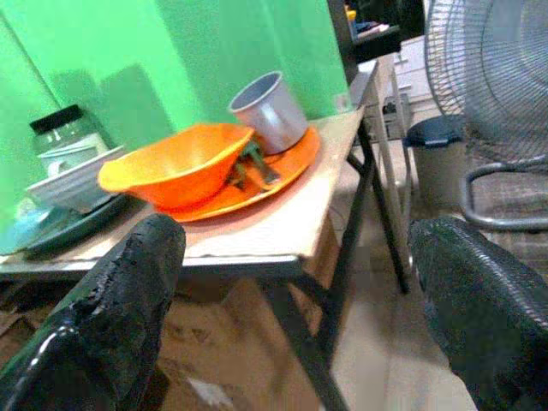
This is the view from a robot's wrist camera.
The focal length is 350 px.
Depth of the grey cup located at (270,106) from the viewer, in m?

It's about 0.415 m away.

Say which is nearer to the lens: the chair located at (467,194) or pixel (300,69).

Should be pixel (300,69).

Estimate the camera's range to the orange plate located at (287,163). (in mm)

Somewhere near 417 mm.

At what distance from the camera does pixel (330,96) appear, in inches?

Looks like 20.4 in.

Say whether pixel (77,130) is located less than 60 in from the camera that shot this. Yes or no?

yes

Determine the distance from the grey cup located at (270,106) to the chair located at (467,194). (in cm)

I get 48.7 cm.

